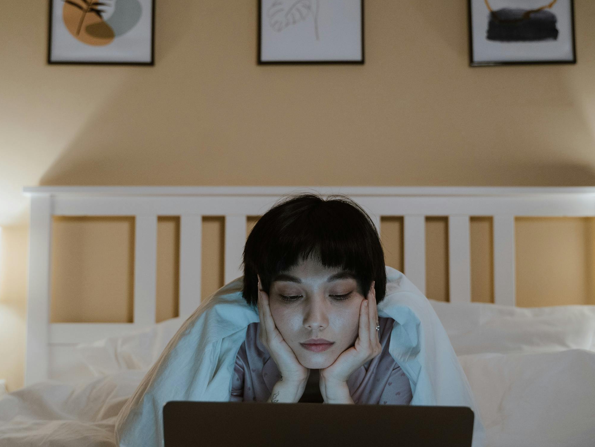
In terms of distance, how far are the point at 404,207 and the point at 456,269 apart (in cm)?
24

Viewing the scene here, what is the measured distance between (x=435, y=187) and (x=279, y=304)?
113cm

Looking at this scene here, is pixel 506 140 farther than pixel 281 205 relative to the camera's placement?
Yes

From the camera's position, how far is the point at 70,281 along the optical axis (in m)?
2.10

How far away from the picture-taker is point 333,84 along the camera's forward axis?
2.16 m

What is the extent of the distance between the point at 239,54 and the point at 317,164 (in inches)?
16.8

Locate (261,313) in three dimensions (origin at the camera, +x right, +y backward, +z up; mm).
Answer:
(-55, -1041, -138)

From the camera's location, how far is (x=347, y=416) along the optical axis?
59 centimetres

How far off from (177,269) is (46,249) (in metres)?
0.38

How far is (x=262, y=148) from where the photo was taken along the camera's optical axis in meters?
2.14

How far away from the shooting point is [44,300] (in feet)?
6.61

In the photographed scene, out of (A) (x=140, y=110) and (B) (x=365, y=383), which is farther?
(A) (x=140, y=110)

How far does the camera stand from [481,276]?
2.08 metres

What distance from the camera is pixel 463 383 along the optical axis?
43.3 inches

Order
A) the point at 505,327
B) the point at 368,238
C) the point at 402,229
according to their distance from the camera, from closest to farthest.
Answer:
the point at 368,238 → the point at 505,327 → the point at 402,229

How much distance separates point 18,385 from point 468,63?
5.57 ft

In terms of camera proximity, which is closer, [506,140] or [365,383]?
[365,383]

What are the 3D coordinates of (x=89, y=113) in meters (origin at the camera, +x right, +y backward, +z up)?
(-0.65, -2.17, 0.34)

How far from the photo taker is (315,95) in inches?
84.9

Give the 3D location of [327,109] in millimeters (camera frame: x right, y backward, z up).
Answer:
(95, -2149, 353)

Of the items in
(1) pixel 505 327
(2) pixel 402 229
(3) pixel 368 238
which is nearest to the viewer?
(3) pixel 368 238

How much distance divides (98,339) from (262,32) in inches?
41.8

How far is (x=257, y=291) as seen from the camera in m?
1.09
